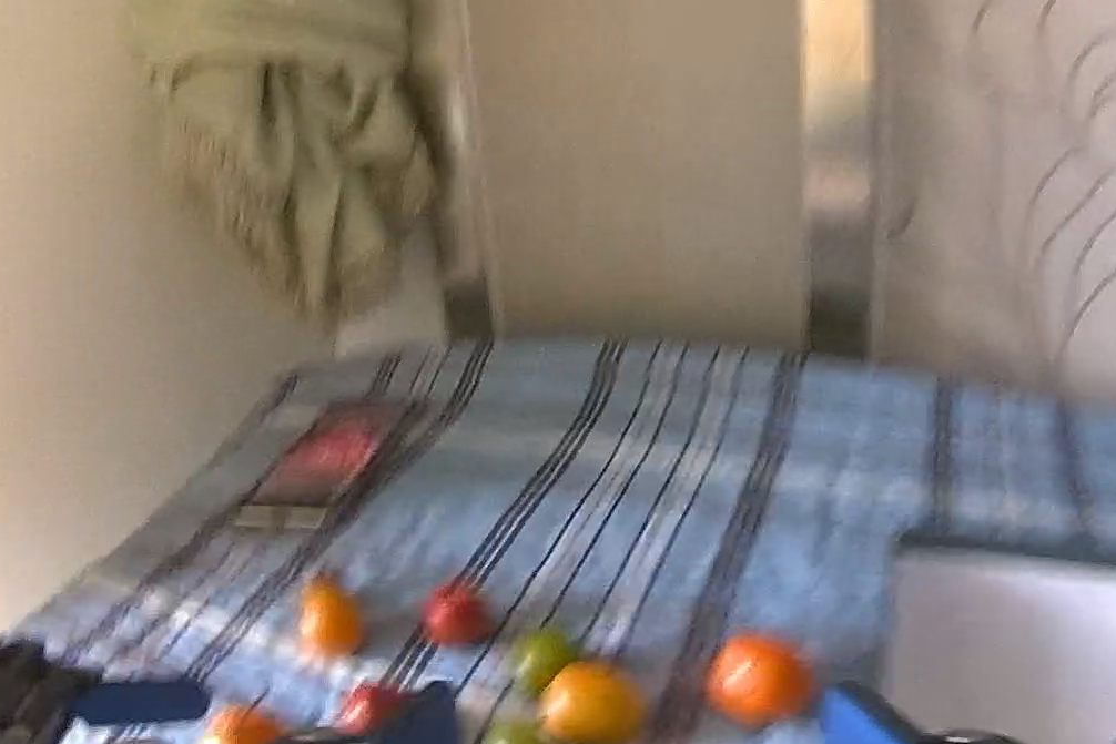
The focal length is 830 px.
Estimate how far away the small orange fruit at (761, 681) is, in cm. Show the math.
Real size: about 3.6 cm
Opposite edges: (741, 722), (783, 638)
Apparent size = sqrt((783 - 741)^2 + (722 - 638)^2) = 94 px
Depth = focal length * real size / apparent size = 830 * 3.6 / 94 = 31.8 cm
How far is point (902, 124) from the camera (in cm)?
58.5
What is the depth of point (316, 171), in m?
0.599
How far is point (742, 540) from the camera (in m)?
0.431
